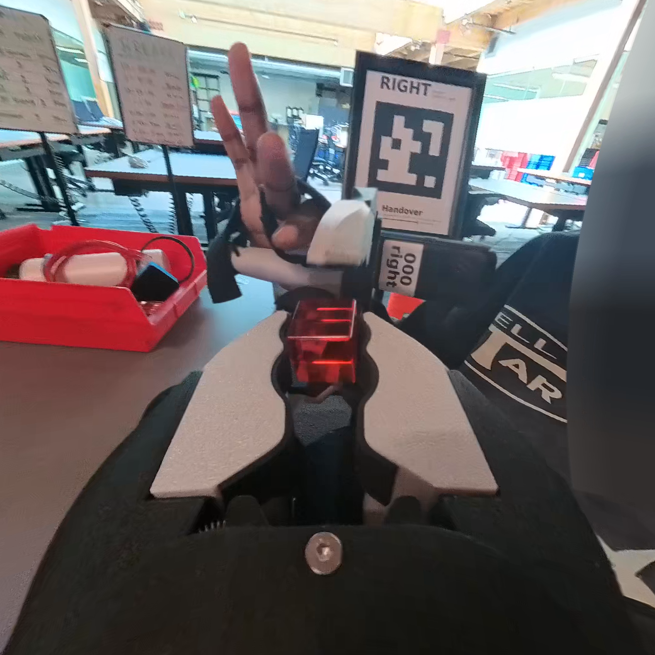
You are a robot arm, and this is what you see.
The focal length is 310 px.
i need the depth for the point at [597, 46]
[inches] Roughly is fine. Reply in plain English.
The range from the camera to the point at [597, 46] is 166 inches.
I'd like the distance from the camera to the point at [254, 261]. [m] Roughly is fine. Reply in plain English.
The point at [254, 261] sits 0.20 metres from the camera.
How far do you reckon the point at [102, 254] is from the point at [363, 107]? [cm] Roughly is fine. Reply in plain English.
The segment joining the point at [102, 254] and the point at [363, 107] has a length of 51 centimetres.
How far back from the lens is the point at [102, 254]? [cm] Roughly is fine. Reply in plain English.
The depth of the point at [102, 254] is 49 centimetres.
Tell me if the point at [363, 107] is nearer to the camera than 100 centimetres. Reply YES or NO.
YES.
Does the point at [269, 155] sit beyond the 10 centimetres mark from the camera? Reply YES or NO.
YES.
